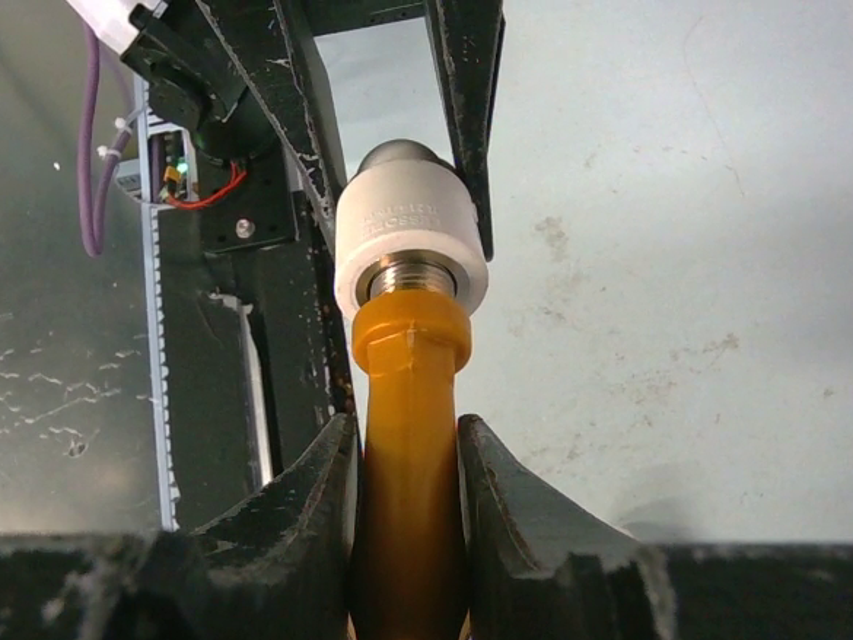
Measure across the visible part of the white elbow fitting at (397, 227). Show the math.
Physical span ≈ 3.4 cm
Edges: (335, 231), (475, 224)
Span in the image = √((475 - 335)² + (231 - 224)²) = 140 px
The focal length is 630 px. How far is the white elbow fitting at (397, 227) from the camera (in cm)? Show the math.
Distance = focal length · physical span / span in the image = 630 · 3.4 / 140 = 15.3 cm
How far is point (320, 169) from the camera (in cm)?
16.2
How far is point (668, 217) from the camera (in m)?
0.463
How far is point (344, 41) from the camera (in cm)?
52.4
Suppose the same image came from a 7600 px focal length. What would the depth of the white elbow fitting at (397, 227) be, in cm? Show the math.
Distance = focal length · physical span / span in the image = 7600 · 3.4 / 140 = 184.6 cm
